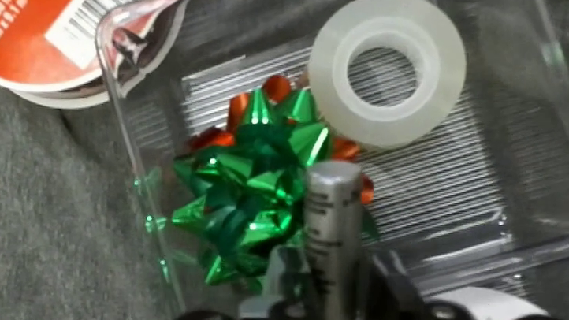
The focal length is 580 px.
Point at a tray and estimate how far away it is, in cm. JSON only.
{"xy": [452, 176], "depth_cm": 22.0}
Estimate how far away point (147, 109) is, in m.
0.242
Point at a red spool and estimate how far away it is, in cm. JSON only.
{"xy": [35, 11], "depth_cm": 22.4}
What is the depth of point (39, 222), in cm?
25.3
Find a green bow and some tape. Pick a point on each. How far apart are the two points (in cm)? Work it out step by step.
Green bow: at (236, 191), depth ~ 18.9 cm
Tape: at (444, 85), depth ~ 20.7 cm
Gap across the image ~ 8.4 cm
Depth gap = 20.7 - 18.9 = 1.8 cm
Total distance = sqrt(gap across the image**2 + depth gap**2) = sqrt(8.4**2 + 1.8**2) = 8.6 cm
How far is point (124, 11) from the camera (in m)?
0.219
